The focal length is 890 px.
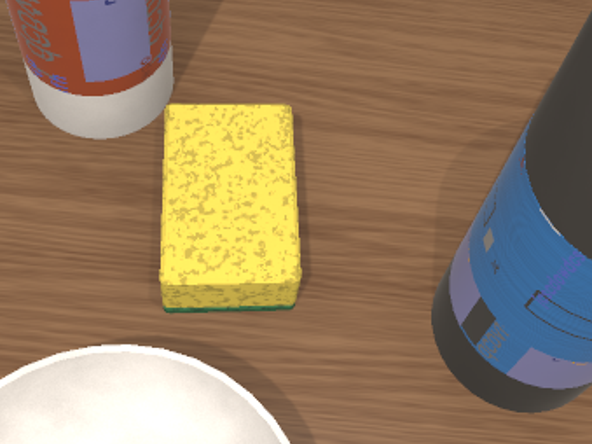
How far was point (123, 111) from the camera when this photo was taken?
1.506 ft

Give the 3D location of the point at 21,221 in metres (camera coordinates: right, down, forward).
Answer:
(-0.137, -0.001, 0.452)

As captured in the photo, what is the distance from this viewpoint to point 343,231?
0.46 meters

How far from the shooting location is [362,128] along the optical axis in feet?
1.62

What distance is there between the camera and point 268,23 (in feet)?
1.71

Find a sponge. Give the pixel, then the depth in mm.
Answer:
(229, 208), 422 mm

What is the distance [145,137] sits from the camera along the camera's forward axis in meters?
0.48

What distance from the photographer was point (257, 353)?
0.43 m

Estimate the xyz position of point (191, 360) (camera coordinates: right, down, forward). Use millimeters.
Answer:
(-43, 57, 378)

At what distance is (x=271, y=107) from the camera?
450mm

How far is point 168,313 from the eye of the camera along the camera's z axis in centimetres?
43.7
